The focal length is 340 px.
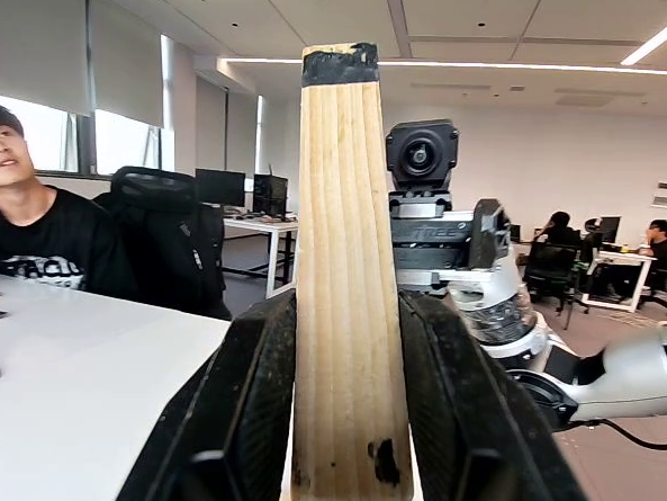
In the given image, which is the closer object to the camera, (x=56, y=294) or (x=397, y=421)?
(x=397, y=421)

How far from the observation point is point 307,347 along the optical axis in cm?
8.6

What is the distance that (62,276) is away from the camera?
3.140 feet

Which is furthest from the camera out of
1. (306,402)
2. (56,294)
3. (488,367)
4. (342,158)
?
(56,294)

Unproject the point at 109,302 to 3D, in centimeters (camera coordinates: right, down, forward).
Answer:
(-57.1, 13.3, 87.2)

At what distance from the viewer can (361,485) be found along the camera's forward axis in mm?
73

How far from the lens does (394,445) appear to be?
7.6 centimetres

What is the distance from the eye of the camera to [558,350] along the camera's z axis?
1.007 feet

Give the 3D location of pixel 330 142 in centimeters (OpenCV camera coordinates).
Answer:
(-0.1, -3.3, 11.0)

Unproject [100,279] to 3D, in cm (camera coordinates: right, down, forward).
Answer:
(-66.9, 8.6, 98.8)

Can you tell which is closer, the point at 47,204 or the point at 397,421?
the point at 397,421

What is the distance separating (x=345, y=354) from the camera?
0.276ft

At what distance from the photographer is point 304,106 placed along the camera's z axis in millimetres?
116

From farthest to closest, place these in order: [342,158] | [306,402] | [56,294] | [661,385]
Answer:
[56,294], [661,385], [342,158], [306,402]

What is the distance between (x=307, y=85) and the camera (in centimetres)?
11.7

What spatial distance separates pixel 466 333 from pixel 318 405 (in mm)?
39

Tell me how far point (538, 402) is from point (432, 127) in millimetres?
258

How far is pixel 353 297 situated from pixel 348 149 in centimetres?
4.7

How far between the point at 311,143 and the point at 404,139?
4.81 inches

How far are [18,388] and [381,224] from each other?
2.145 feet

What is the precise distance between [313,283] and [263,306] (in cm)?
1.6

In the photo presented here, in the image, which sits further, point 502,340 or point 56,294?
point 56,294

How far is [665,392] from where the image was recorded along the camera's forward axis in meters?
0.25
